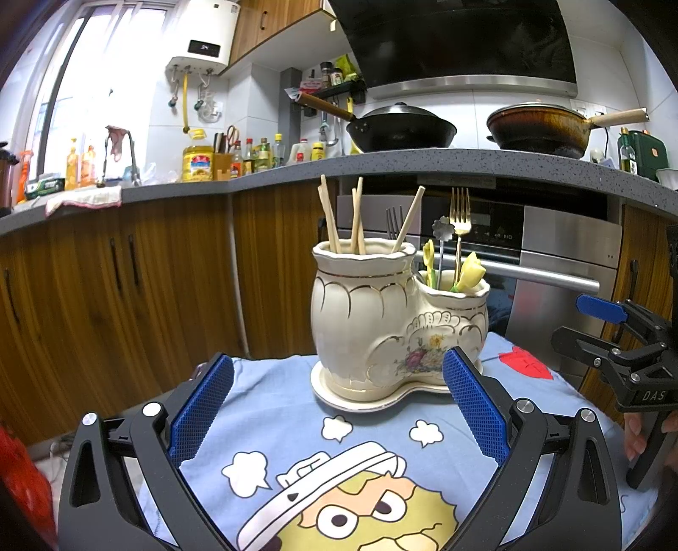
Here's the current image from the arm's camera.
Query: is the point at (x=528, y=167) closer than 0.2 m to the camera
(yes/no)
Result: no
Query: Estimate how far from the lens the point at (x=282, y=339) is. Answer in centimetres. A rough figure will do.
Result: 83 cm
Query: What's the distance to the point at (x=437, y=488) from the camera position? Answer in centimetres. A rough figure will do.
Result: 14 cm
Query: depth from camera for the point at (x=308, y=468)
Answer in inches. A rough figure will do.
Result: 6 in
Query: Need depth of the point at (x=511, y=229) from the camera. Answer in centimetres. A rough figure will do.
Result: 37 cm
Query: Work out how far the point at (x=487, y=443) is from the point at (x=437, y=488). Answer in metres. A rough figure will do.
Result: 0.13 m
